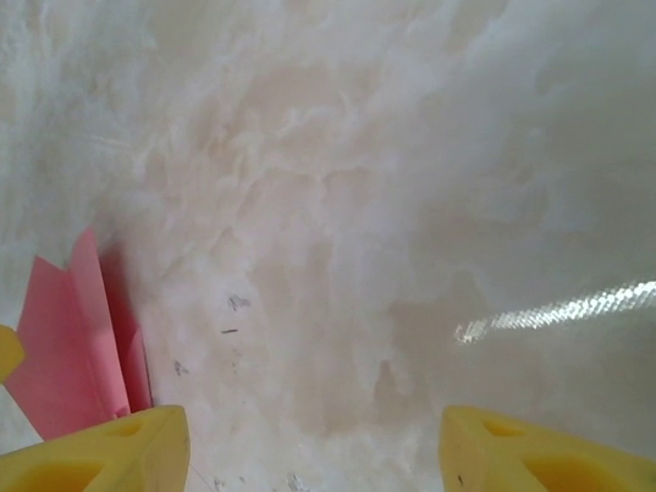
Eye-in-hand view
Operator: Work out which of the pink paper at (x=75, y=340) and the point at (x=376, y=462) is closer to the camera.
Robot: point at (x=376, y=462)
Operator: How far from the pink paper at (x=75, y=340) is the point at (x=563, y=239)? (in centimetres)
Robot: 24.0
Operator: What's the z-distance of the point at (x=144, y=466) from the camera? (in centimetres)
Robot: 7.1
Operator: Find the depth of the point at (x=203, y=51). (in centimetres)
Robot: 21.2
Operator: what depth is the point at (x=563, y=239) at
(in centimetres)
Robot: 11.5
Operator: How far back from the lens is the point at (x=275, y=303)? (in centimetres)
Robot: 17.5
